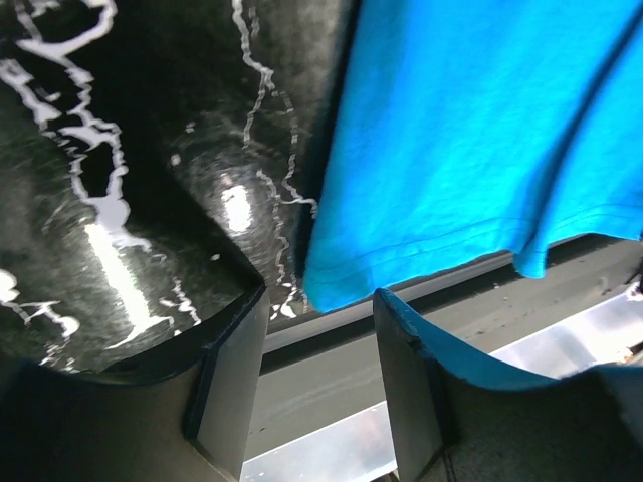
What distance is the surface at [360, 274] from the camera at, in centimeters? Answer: Approximately 15.2 cm.
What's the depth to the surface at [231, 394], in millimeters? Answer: The depth is 96 mm.
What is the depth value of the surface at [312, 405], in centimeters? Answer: 25.9 cm from the camera.
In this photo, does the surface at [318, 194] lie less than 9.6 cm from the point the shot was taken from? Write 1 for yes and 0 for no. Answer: 0
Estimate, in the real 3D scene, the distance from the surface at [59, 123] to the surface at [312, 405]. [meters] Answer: Straight line: 0.227 m.
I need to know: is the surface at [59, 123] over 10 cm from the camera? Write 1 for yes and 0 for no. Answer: 0
